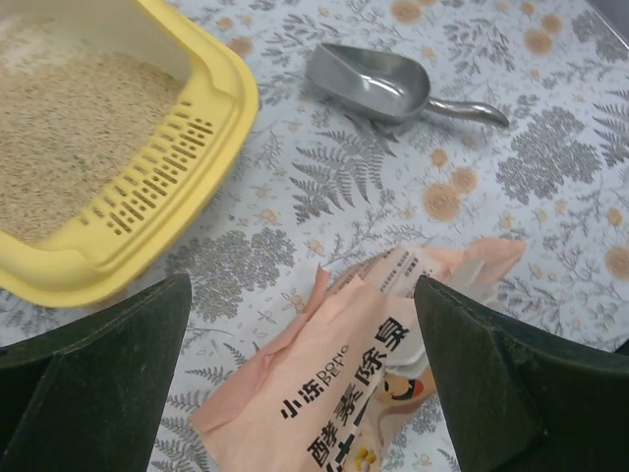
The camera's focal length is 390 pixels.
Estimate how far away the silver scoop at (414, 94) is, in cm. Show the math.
Actual span ≈ 23.2 cm
Edges: (306, 65), (508, 120)
Span in the image = √((508 − 306)² + (120 − 65)²) = 209 px
Distance from the camera = focal length × actual span ÷ span in the image = 390 × 23.2 ÷ 209 = 43.3 cm
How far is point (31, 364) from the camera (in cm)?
6.6
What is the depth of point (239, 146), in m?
0.339
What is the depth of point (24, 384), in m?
0.062
